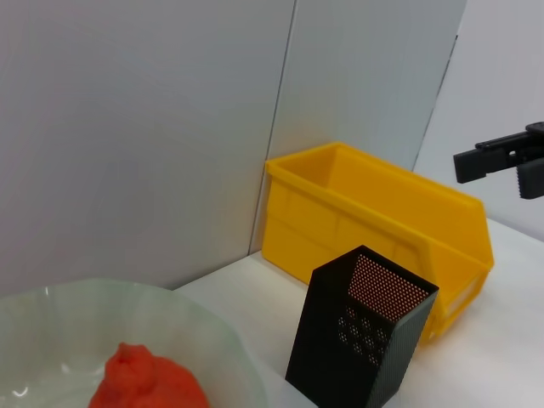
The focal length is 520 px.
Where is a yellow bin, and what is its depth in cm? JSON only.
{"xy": [338, 199], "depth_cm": 49.7}
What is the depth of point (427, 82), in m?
0.774
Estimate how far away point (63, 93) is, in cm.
34.5
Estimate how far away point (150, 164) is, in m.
0.428
